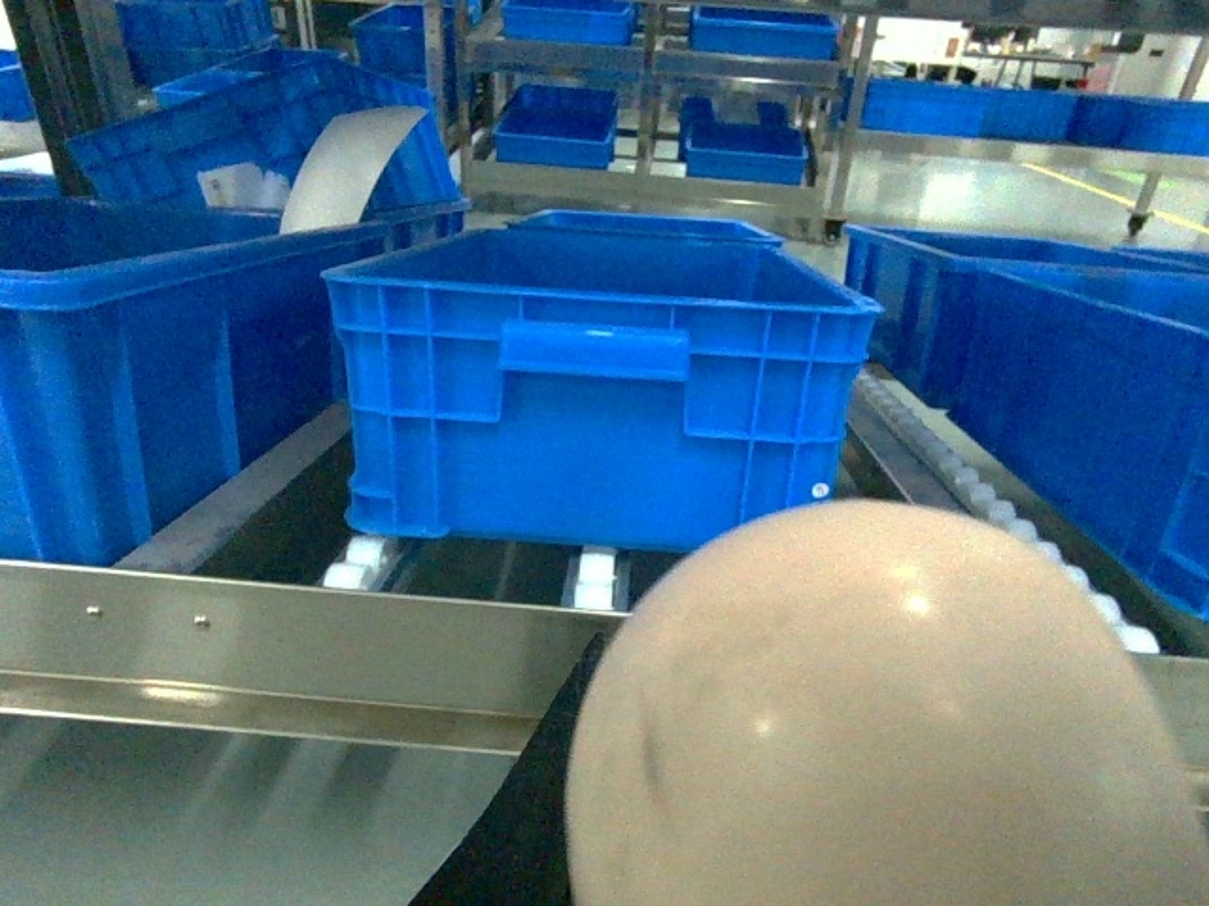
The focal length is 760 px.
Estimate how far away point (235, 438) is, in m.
0.508
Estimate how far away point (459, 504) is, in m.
0.471
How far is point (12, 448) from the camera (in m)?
0.367
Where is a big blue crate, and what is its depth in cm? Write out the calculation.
Pixel: (563, 391)
Edge pixels: (348, 375), (846, 403)
Size in the image = √((846 - 348)² + (403 - 375)²) = 499 px
True size ≈ 28.8 cm
Depth = focal length · true size / size in the image = 760 · 28.8 / 499 = 43.9 cm
